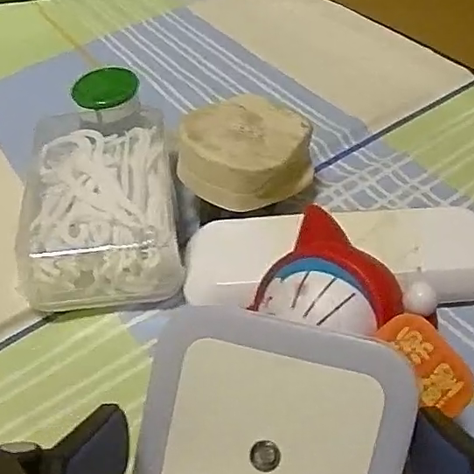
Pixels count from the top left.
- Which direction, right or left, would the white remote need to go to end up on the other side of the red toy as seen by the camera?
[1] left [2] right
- 1
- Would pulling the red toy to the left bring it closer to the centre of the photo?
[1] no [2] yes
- 2
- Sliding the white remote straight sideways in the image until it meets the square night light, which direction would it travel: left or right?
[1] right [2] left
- 2
